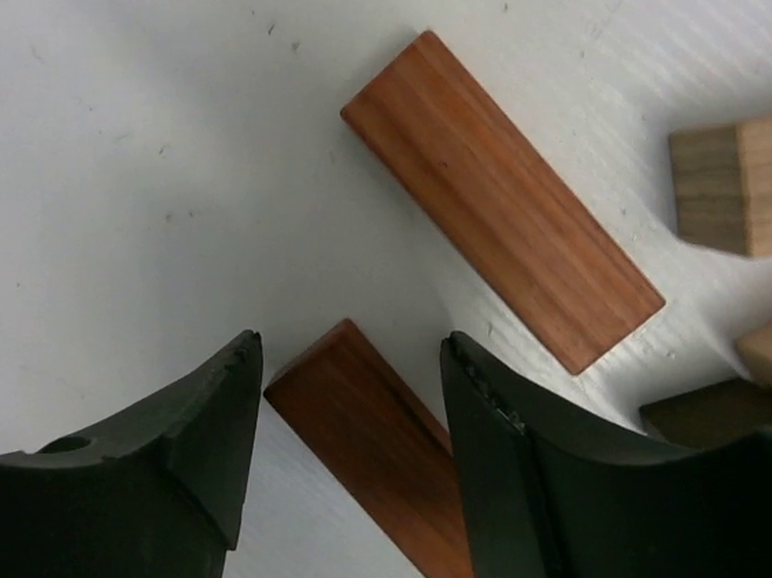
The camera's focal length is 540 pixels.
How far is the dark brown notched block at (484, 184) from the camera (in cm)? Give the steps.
True span ~ 8.6 cm
Edge pixels: (384, 70), (620, 339)
Span in pixels = sqrt((620 - 384)**2 + (339 - 70)**2) = 358 px
Depth = focal length * true span / span in pixels = 540 * 8.6 / 358 = 13.0 cm
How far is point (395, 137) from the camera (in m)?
0.126
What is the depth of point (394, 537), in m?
0.145
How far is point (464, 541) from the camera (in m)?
0.144
